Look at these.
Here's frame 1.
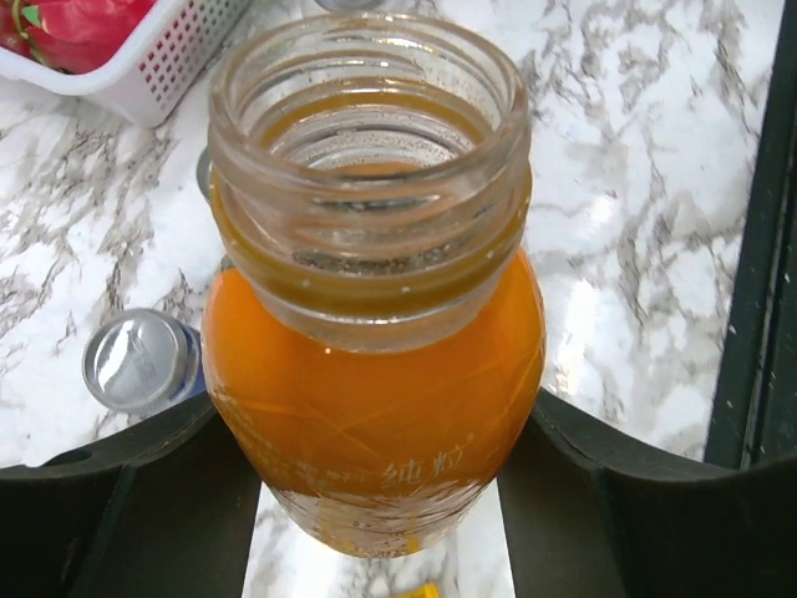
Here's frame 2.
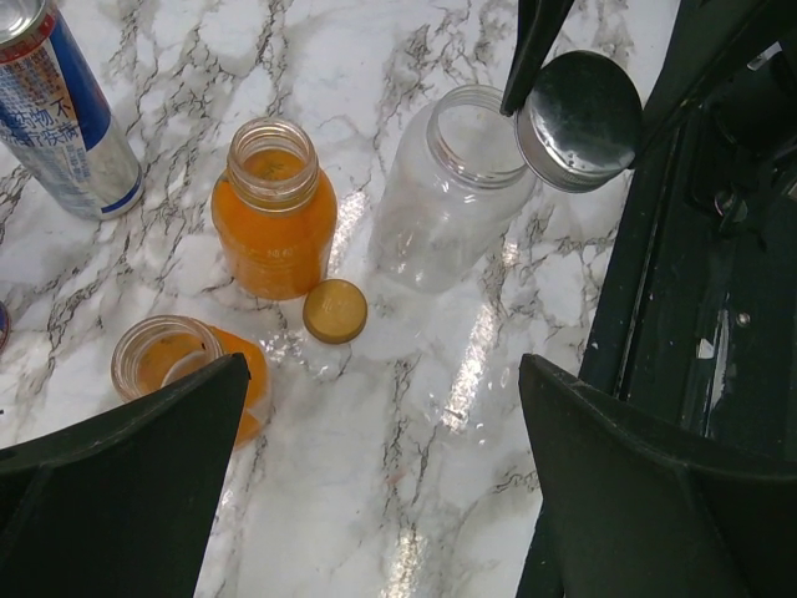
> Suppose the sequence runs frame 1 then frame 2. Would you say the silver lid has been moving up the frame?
Yes
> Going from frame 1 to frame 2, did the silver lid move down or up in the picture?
Up
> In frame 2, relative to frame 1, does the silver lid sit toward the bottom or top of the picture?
Top
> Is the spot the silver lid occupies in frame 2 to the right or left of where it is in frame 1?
Right
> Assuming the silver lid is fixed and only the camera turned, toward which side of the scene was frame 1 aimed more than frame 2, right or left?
Right
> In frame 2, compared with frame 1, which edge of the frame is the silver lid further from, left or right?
Left
